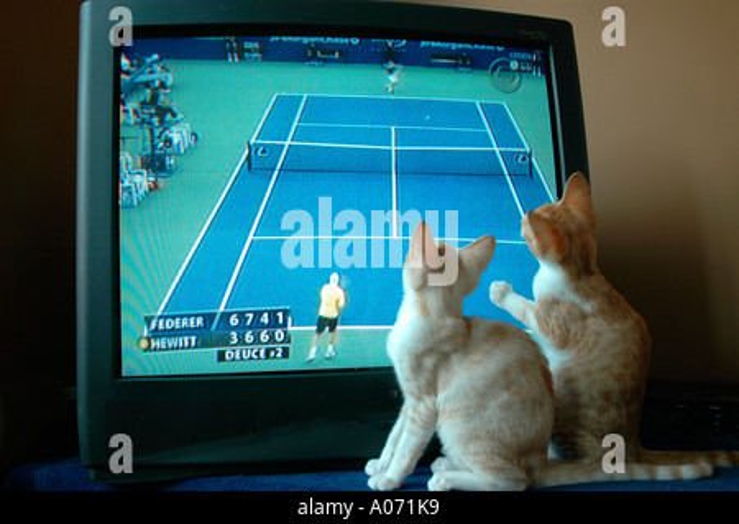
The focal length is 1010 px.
Question: Would you mind estimating how wide the television screen seen at x=311, y=188 is in meters? Tell me briefly.
Answer: Just about 0.43 m.

Question: Estimate depth: the television screen seen at x=311, y=188. In meters, please. Answer in a sentence.
Answer: The camera is 0.95 m from the television screen seen at x=311, y=188.

